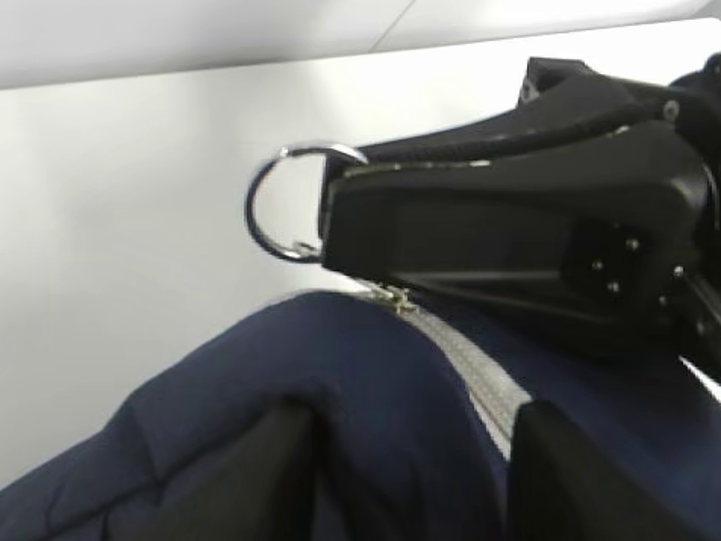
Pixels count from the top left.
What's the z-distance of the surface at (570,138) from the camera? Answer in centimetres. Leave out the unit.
15.4
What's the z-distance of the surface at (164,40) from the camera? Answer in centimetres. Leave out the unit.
33.3
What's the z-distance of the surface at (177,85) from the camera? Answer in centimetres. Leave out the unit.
34.5
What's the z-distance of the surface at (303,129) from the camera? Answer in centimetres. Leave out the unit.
36.8
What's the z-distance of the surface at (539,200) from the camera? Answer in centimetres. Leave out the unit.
14.7
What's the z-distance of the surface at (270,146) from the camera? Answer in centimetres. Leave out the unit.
35.6
